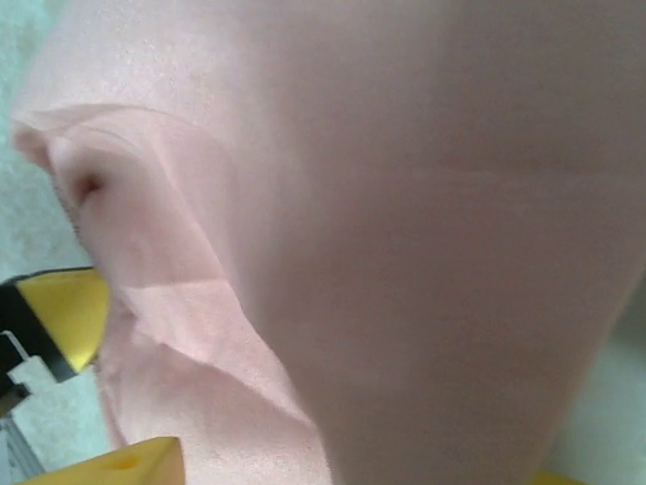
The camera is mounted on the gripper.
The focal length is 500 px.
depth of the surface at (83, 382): 0.385 m
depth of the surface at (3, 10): 0.419 m
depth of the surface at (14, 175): 0.461 m
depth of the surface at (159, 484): 0.074 m
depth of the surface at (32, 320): 0.253 m
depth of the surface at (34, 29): 0.367 m
